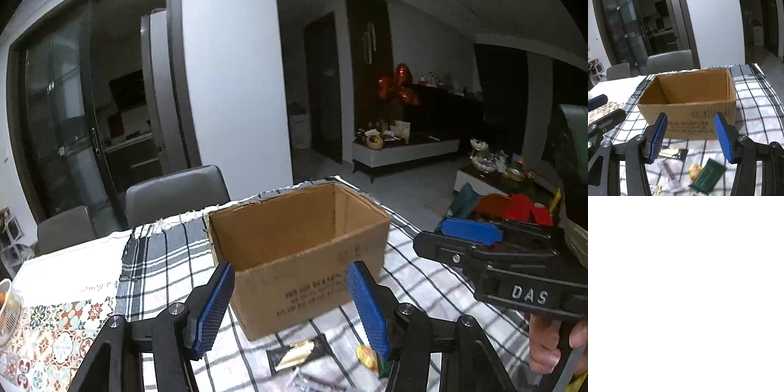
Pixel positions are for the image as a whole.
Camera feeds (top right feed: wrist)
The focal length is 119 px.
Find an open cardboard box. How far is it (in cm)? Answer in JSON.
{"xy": [689, 108], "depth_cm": 23.9}
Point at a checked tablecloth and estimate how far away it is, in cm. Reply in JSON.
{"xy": [756, 104], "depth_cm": 37.4}
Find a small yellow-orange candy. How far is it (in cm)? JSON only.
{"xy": [695, 170], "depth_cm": 22.4}
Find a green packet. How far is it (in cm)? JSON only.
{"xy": [708, 175], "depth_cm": 20.7}
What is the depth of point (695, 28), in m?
1.286
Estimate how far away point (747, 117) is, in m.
0.340
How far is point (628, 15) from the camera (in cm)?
137.5
